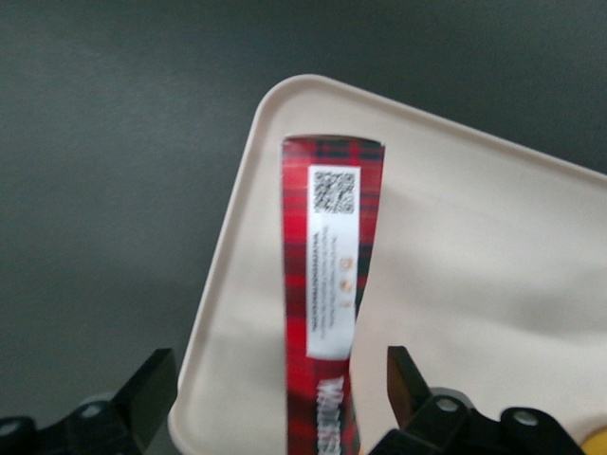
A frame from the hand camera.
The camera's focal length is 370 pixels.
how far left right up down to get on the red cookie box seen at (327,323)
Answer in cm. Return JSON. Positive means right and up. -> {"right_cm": 2.0, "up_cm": 2.6}
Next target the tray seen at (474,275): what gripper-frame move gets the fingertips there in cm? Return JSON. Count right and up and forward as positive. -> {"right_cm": 13.1, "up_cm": 0.7, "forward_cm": 9.5}
